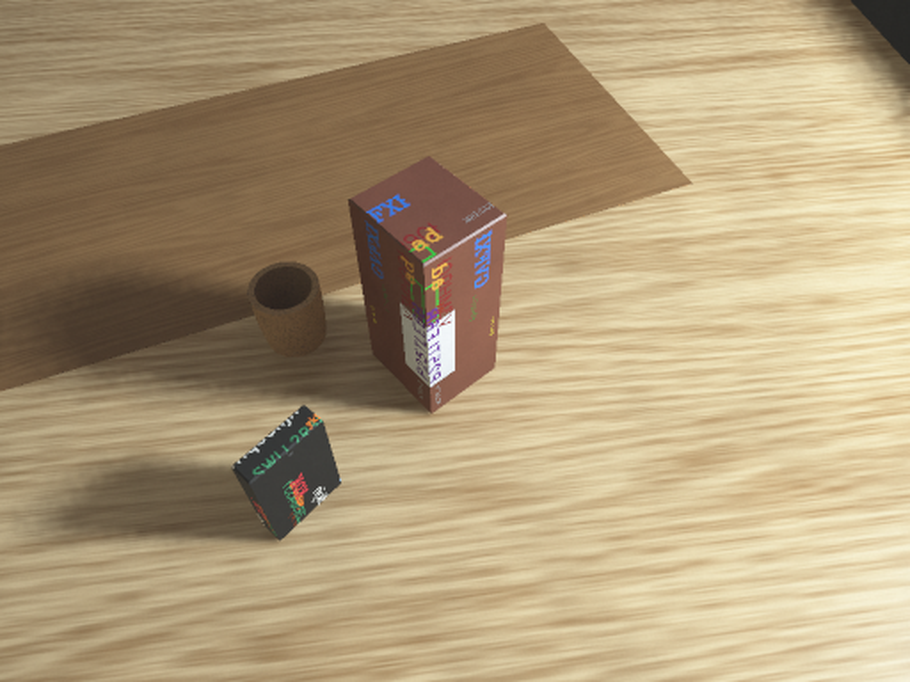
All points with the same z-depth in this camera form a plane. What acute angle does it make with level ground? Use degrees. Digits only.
37
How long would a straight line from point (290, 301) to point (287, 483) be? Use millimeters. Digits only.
121
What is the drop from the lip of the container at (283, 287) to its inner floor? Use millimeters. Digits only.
31
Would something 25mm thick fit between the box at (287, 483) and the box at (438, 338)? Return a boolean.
true
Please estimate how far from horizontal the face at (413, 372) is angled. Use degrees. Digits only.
90
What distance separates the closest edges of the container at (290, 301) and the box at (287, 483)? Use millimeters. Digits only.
65
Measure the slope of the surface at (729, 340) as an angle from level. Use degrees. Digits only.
0
